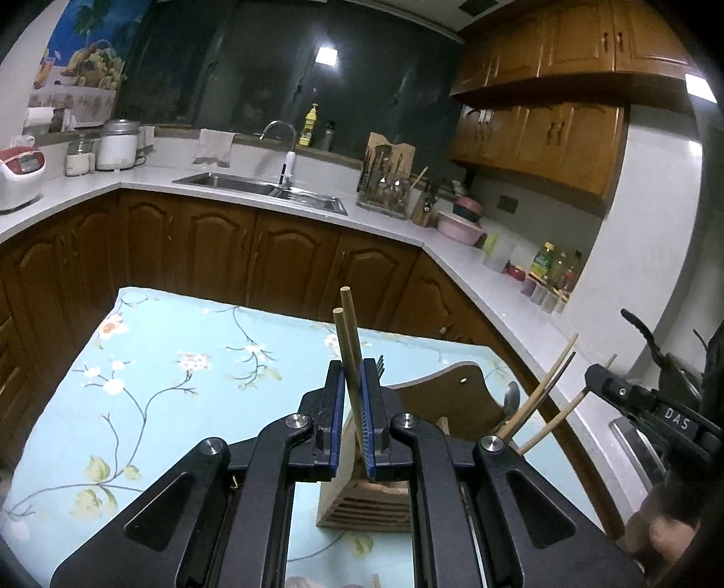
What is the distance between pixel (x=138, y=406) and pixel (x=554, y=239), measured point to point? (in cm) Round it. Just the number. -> 149
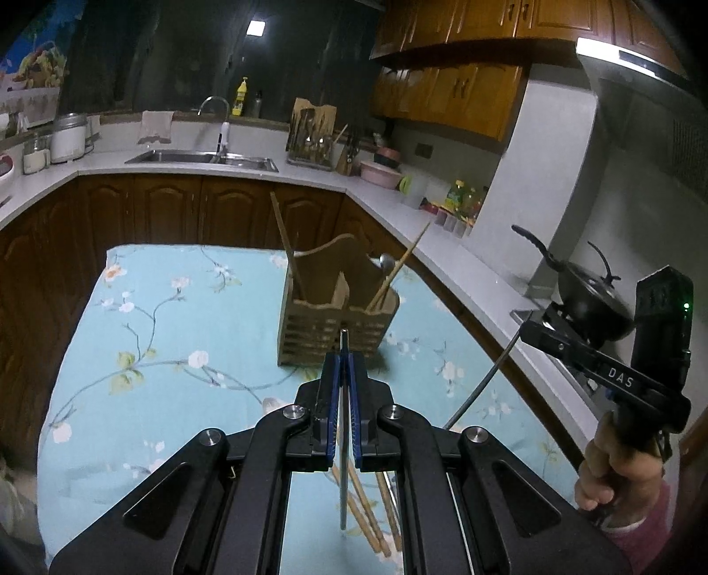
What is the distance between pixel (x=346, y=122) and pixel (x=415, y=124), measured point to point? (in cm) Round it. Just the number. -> 57
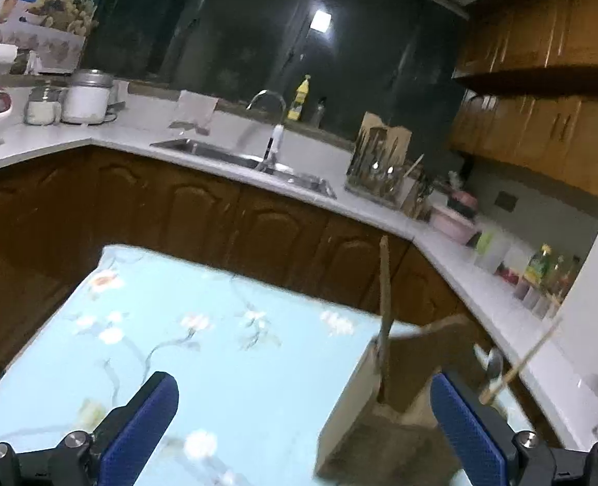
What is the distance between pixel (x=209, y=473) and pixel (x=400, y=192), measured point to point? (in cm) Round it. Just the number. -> 164
